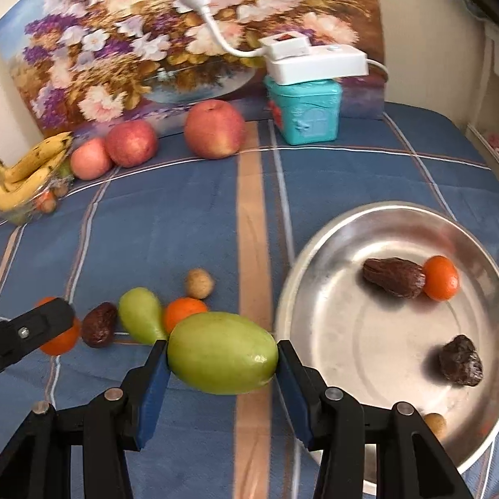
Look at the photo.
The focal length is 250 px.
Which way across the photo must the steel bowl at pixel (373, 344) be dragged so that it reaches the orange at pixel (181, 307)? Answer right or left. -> left
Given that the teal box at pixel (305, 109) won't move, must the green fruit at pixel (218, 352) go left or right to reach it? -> right
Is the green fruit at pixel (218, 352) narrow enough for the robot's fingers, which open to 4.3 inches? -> yes
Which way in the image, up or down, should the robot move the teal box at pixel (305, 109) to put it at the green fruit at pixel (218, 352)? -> down
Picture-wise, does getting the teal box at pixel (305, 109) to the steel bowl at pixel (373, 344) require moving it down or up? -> down
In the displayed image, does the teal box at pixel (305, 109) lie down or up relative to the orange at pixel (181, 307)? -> up
